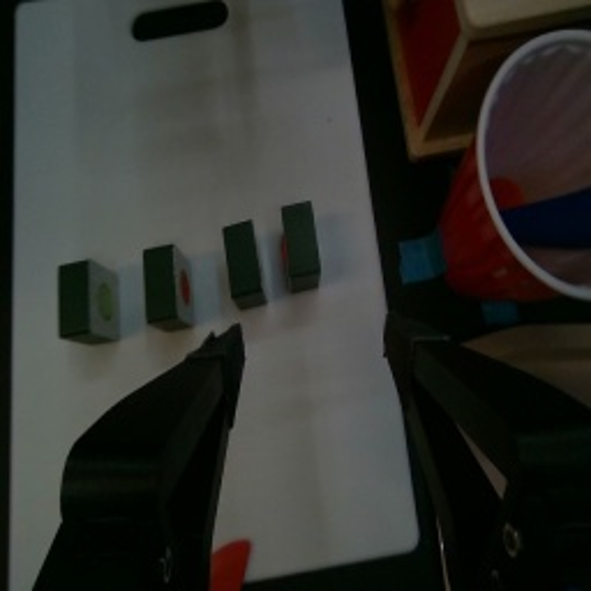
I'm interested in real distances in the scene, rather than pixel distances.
> Report the point-to-point distance between pixel <504, 28> and pixel <132, 375>.
11.0 inches.
> Please verify whether the lens is less than 5 inches from pixel <162, 86>. Answer yes or no.
No.
> Tell me which of pixel <245, 442> and pixel <504, 28> is more distant from the lens.
Pixel <245, 442>.
> What distance separates pixel <303, 423> from the camera?
9.8 inches.
